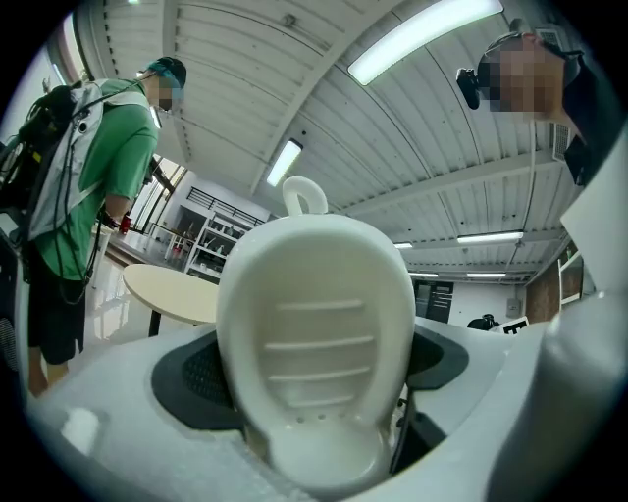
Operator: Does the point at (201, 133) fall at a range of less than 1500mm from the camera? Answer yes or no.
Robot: no
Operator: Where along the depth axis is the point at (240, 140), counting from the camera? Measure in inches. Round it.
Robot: 79
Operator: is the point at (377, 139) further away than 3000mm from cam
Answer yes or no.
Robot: no
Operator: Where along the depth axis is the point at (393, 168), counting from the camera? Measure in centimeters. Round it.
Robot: 177
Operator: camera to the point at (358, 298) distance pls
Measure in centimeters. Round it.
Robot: 9
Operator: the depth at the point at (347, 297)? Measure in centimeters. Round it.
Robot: 9
